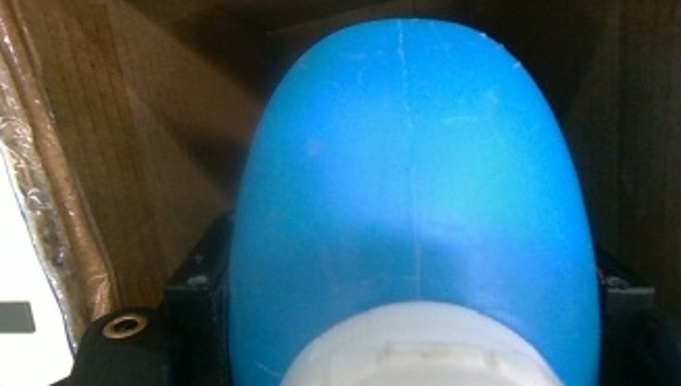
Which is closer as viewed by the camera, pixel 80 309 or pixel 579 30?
pixel 80 309

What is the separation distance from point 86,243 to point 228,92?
81 millimetres

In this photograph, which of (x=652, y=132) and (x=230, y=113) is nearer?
(x=652, y=132)

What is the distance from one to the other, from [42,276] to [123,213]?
9.56 inches

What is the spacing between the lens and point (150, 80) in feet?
0.317

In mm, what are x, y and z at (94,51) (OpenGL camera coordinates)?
(-43, 25, -79)

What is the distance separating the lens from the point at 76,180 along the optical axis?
0.228 ft

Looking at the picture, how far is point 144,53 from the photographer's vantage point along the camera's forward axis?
3.77 inches

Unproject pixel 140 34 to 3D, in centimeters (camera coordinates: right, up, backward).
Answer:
(-4.2, 3.3, -9.6)

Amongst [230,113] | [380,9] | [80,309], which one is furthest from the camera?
[380,9]

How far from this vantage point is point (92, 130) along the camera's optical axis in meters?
0.075

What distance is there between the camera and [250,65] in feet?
0.558

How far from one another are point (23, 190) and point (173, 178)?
0.123 feet

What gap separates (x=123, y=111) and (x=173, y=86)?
0.079ft

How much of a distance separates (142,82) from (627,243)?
9.5 centimetres

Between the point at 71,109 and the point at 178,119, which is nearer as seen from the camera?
the point at 71,109

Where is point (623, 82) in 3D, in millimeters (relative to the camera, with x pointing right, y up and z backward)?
(50, 20, -80)

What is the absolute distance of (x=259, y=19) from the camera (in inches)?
7.01

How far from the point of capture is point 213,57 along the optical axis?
135 mm

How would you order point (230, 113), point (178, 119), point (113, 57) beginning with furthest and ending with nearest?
point (230, 113), point (178, 119), point (113, 57)

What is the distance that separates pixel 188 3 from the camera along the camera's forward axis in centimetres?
12.2

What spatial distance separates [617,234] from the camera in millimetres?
76
